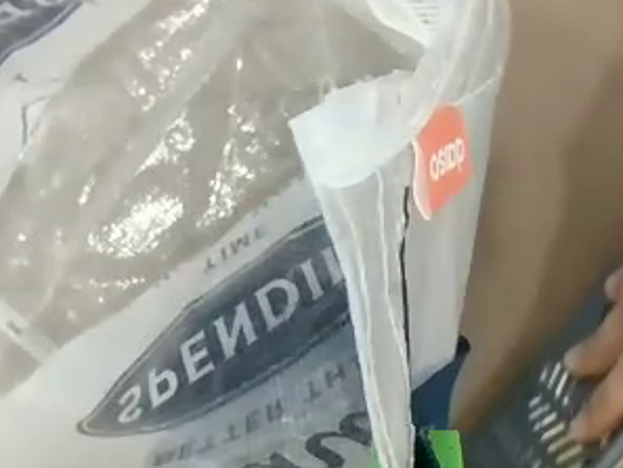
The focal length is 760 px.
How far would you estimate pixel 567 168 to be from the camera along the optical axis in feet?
1.184

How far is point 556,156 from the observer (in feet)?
1.182

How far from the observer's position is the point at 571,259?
1.201ft

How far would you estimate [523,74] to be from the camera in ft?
1.166

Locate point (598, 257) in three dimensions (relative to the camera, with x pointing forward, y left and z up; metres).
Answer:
(0.366, -0.145, -0.010)

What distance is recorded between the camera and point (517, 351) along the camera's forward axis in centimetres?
37.1

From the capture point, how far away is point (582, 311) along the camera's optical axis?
1.151 ft

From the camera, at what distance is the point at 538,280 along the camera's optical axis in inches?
14.46

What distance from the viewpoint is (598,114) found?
14.08 inches

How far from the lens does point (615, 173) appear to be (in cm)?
36.1
